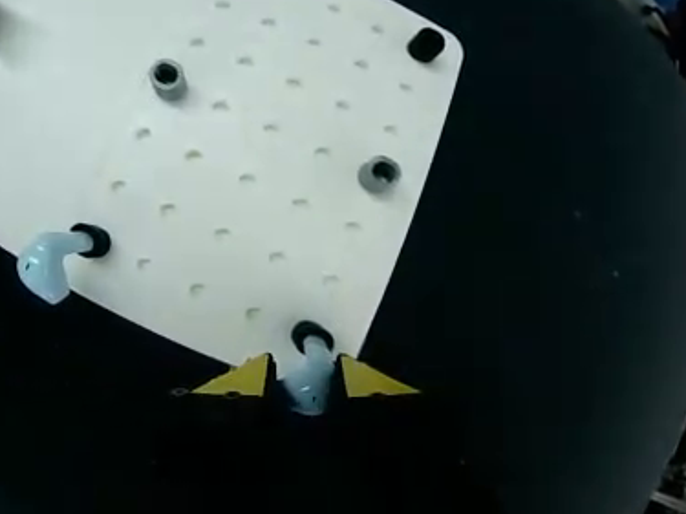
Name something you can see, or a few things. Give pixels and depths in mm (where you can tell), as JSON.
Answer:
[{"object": "board", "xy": [262, 119], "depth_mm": 126}, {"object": "light-blue earbud", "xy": [304, 392]}]

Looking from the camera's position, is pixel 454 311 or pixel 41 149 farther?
pixel 454 311

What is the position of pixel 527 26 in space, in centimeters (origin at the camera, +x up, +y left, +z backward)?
(12.6, -10.9, -17.2)

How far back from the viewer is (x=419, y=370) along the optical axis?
152 millimetres

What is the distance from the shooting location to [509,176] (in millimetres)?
164

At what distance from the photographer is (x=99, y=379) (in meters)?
0.118

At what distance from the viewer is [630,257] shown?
19.6 centimetres

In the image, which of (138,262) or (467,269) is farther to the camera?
(467,269)

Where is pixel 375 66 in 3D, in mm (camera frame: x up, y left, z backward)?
(74, -14, -137)

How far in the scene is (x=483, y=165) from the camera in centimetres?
16.0

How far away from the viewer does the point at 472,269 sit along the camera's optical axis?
0.159 m

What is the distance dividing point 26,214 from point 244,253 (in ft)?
0.272

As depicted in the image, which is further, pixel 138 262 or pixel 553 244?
pixel 553 244

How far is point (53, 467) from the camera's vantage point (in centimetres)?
11.2

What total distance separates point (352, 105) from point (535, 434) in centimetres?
18.8

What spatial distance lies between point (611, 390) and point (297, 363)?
0.207 meters

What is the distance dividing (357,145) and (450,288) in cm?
6.9

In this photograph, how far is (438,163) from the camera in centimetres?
15.3
